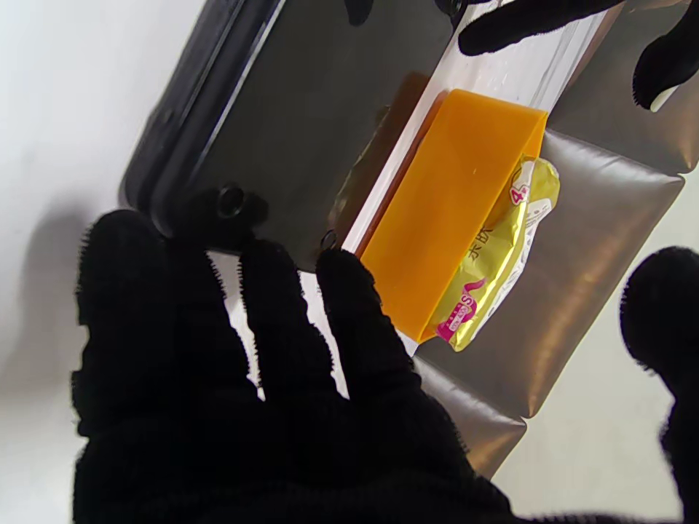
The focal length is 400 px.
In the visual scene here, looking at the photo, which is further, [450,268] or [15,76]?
[450,268]

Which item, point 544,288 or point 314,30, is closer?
point 314,30

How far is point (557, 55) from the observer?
468 millimetres

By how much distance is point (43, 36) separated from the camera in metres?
0.086

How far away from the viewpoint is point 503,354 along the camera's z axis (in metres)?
0.574

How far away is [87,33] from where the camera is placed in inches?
3.63

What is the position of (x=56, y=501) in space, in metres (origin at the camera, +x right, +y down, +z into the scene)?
(-0.118, 0.097, 0.153)

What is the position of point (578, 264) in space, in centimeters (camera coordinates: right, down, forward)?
(31.3, 0.4, 56.0)

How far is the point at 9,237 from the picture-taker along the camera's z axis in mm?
98

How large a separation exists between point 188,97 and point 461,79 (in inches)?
9.32

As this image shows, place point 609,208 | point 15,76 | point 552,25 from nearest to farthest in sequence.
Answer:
point 15,76 → point 552,25 → point 609,208

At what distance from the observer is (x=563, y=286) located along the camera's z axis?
562 millimetres

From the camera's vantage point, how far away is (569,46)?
0.499 meters

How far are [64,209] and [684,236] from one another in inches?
25.73

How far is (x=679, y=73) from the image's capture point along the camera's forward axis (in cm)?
17.3

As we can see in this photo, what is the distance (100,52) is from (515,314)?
0.581 meters

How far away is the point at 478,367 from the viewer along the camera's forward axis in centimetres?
58.5

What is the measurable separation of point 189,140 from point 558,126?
0.642m

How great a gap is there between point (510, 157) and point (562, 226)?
39.3cm

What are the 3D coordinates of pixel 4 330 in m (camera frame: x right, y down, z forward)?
(-0.098, 0.019, 0.107)

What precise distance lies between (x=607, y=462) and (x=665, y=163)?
395 millimetres

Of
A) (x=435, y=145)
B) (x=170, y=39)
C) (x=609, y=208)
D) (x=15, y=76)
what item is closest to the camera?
(x=15, y=76)

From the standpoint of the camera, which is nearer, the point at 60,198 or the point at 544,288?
the point at 60,198
